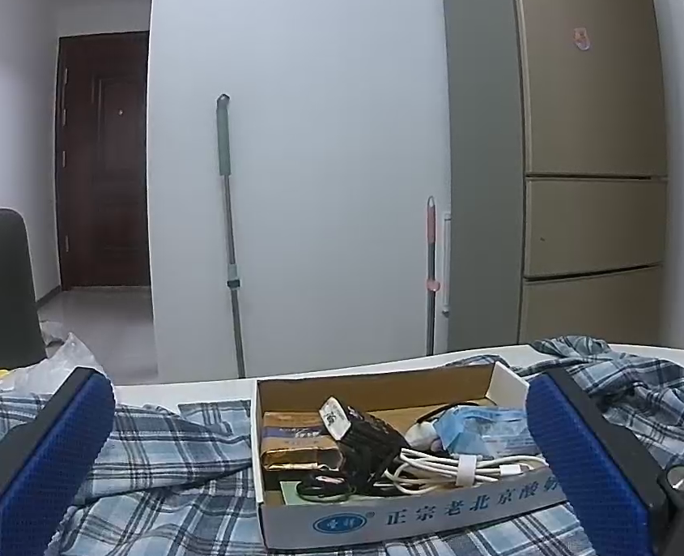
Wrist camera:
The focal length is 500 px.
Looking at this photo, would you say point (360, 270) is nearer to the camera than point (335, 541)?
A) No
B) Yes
A
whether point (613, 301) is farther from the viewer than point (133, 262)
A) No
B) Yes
A
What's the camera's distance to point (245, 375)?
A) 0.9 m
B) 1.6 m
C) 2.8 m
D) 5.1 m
B
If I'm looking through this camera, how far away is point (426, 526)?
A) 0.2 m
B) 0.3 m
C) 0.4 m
B
